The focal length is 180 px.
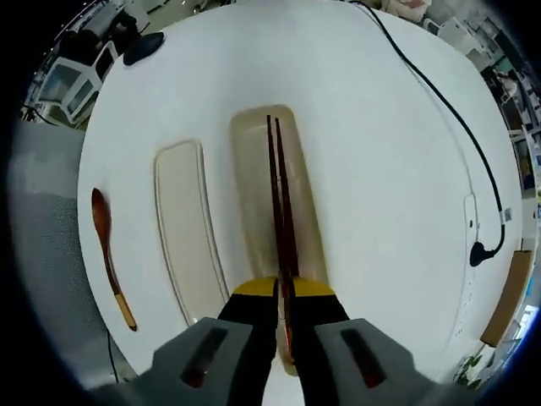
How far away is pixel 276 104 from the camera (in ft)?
0.502

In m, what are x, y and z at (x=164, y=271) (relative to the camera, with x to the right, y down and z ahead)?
(-0.112, 0.071, 0.137)

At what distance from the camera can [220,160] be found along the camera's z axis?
14.7 centimetres

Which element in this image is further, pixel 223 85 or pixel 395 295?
pixel 223 85

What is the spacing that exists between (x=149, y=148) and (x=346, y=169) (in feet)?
0.657

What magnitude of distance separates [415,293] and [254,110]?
0.255 meters

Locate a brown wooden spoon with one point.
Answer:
(108, 254)

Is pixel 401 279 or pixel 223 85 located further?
pixel 223 85

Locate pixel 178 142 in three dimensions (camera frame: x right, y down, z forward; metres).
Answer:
(-0.099, -0.055, 0.150)

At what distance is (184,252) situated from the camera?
0.139 m

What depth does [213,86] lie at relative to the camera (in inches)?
6.17

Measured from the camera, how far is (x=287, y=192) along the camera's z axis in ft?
0.465

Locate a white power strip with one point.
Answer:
[467, 228]

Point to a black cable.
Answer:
(439,93)

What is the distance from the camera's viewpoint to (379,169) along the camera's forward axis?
146 mm

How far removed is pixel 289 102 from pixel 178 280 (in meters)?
0.199

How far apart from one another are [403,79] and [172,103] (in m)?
0.296

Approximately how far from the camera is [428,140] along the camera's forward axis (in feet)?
0.492

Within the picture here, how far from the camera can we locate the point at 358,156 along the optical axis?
0.484ft

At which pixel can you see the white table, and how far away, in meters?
(380, 169), 0.146 meters
